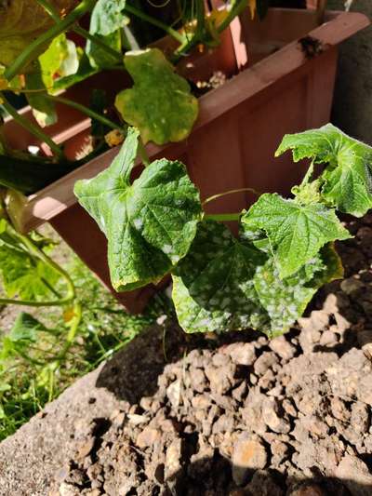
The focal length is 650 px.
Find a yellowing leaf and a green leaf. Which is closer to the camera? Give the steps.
Yellowing leaf: at (156, 99), depth ≈ 74.6 cm
Green leaf: at (141, 216), depth ≈ 60.6 cm
Depths: 60.6 < 74.6
Closer to the camera: green leaf
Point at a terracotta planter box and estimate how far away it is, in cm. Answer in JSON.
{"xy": [218, 126], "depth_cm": 76.8}
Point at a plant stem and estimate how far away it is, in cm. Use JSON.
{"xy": [85, 111], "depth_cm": 76.7}
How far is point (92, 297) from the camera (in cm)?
94.8
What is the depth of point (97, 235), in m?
0.772
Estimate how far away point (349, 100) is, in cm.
90.4
